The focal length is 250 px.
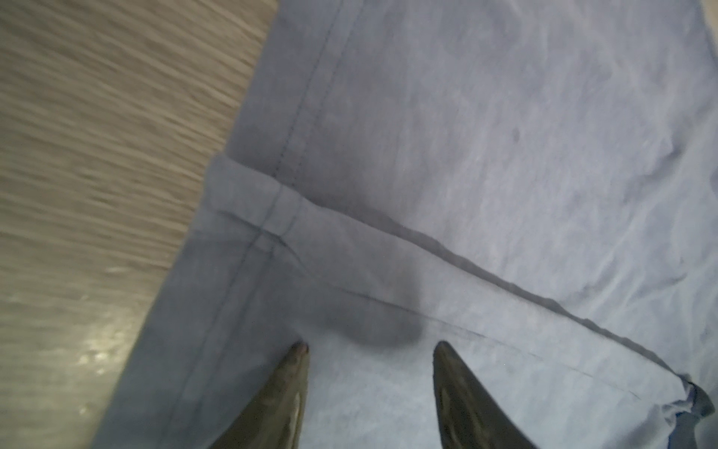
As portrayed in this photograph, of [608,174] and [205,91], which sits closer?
[205,91]

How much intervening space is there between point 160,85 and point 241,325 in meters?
0.07

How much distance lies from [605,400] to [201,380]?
25.4 cm

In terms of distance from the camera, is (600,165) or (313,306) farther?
(600,165)

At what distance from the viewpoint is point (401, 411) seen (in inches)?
4.75

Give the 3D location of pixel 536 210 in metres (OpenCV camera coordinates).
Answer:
(0.085, -0.003, 0.126)

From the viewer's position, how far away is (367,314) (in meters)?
0.11

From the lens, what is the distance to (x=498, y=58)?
4.20 inches

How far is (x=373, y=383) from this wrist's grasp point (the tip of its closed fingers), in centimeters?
2.6

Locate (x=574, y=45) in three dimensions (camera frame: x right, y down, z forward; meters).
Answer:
(0.101, -0.077, 0.121)

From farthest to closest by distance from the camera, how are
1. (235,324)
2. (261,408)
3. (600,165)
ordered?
(600,165), (235,324), (261,408)

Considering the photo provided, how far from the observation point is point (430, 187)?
0.10 meters

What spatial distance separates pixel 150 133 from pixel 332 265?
2.65 inches

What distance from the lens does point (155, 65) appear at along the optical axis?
7.0cm

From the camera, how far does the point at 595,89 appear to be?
5.12 inches

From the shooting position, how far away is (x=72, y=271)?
69 mm

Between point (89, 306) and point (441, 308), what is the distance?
12.4 centimetres

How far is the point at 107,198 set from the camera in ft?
0.23

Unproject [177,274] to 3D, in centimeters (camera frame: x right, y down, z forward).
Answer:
(-5.9, 1.7, 7.9)

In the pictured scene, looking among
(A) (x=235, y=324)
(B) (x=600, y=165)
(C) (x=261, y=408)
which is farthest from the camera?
(B) (x=600, y=165)

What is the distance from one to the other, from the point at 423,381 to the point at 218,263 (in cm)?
10.6

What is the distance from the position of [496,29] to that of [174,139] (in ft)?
0.41

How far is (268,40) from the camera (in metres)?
0.08

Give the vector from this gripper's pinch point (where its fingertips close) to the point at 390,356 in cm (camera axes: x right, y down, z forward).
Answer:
(1.2, 0.8, 1.9)

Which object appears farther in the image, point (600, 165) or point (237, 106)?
point (600, 165)

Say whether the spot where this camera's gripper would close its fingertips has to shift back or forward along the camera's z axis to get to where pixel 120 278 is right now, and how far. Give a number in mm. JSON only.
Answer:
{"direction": "back", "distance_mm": 21}

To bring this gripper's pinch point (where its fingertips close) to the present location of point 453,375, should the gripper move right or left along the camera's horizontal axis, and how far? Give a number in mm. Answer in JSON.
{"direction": "right", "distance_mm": 27}
